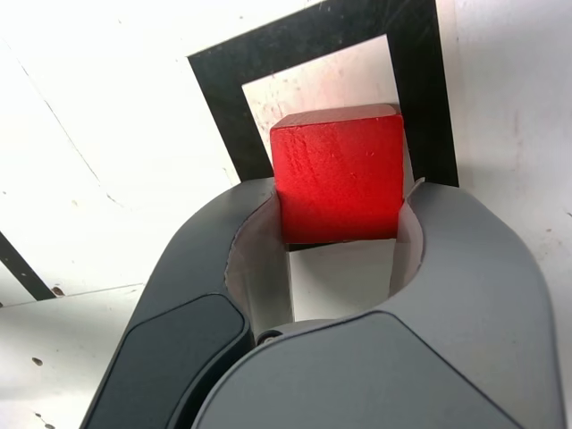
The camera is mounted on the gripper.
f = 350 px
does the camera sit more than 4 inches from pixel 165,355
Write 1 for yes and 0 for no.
0
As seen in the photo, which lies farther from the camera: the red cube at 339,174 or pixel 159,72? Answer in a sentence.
Seen from the camera, of the red cube at 339,174 and pixel 159,72 the further one is pixel 159,72.
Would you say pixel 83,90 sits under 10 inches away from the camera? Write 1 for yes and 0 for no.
1
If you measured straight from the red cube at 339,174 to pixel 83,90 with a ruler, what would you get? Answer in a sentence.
Measured point to point, the red cube at 339,174 and pixel 83,90 are 5.2 inches apart.
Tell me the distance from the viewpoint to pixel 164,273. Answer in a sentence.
The camera sees pixel 164,273 at a depth of 3.2 inches.
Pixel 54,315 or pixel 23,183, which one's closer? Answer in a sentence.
Of pixel 54,315 and pixel 23,183, the one nearer the lens is pixel 23,183.
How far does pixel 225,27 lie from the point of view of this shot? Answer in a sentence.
Looking through the camera, pixel 225,27 is about 5.5 inches away.
